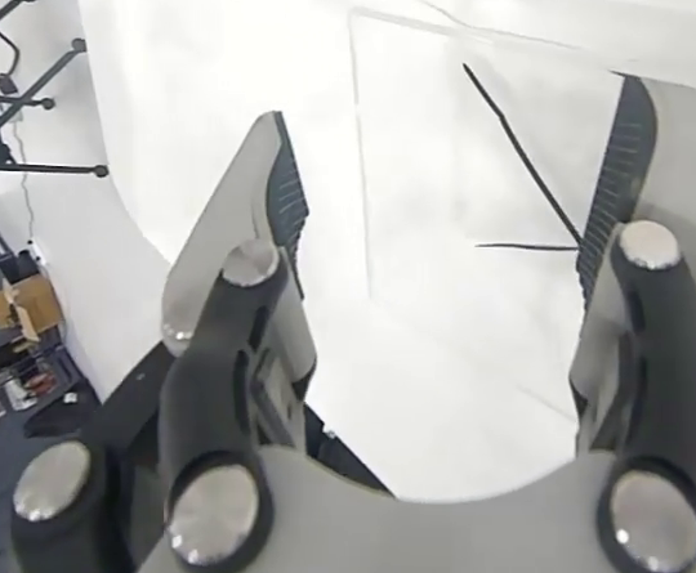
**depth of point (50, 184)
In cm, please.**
347.3 cm.

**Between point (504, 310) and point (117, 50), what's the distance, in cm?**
27.9 cm.

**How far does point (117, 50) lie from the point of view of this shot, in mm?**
340 mm.

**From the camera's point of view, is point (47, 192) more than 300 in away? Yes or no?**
No.

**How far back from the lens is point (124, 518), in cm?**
8.5 cm.

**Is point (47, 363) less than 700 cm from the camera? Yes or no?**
Yes.

